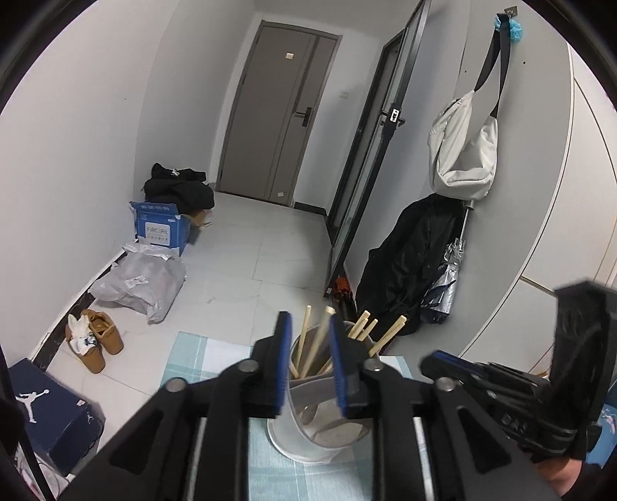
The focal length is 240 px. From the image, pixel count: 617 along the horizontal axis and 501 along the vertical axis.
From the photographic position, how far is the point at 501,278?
38.8cm

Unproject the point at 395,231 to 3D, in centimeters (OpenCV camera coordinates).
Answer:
(26.6, -9.6, 68.3)

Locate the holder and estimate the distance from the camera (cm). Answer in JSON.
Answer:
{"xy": [308, 435], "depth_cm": 18.4}

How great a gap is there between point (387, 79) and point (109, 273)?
215.8cm

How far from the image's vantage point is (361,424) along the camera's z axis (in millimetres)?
206

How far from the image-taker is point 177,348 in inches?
12.34

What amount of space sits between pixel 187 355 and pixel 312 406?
8.43 inches

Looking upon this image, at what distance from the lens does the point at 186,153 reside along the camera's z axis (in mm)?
1462

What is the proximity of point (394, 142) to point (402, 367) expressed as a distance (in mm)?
1004

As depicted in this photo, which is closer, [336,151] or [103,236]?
[103,236]

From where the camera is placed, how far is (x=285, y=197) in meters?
2.443

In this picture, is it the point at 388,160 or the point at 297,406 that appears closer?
the point at 297,406

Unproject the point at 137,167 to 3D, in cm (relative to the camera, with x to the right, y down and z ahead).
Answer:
(-85.5, -48.3, 89.4)

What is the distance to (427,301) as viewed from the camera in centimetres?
54.1

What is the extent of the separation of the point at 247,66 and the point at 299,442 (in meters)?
2.641

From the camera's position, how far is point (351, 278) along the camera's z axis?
4.213ft

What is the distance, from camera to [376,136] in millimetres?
1305

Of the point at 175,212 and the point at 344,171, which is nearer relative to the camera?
the point at 175,212
